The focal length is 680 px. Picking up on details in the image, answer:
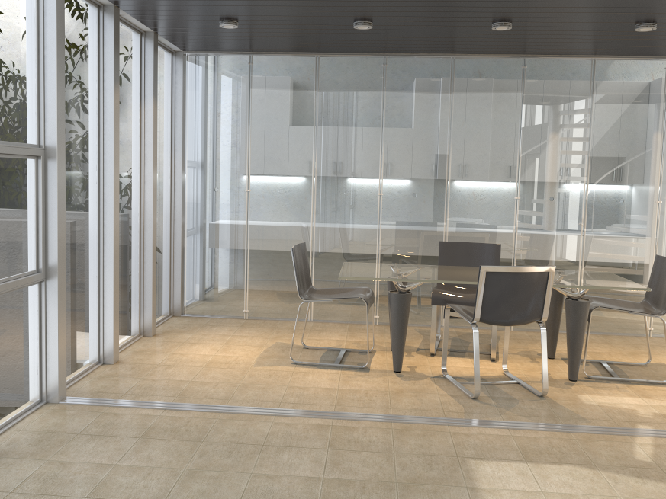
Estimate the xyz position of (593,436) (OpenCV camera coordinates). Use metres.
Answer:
(1.53, 1.10, 4.04)

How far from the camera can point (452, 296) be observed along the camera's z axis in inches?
223

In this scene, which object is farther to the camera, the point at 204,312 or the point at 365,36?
the point at 204,312

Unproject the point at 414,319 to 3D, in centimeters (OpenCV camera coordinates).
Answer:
(82, 71, 687)

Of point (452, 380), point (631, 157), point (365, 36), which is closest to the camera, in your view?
point (452, 380)

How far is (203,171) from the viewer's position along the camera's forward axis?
6.84 metres

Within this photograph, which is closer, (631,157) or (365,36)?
(365,36)

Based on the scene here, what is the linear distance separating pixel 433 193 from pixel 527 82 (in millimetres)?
1384

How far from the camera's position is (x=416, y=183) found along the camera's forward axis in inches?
265

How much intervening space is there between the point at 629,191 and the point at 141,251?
464cm

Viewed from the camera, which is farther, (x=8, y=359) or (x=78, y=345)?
(x=78, y=345)

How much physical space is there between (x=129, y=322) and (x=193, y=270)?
1270 mm

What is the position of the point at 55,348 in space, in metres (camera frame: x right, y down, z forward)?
(-1.75, 0.63, 4.23)

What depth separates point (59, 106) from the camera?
410cm

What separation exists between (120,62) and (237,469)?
348 cm

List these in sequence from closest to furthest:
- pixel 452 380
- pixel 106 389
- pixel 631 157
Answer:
pixel 106 389
pixel 452 380
pixel 631 157

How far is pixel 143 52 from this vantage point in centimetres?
581

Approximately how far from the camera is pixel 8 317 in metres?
3.83

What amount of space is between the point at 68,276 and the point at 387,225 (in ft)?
10.6

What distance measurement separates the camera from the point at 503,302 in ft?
15.1

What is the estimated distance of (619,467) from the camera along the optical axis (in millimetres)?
3613

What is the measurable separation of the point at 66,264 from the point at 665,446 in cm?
389

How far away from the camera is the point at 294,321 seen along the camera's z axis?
6.92m
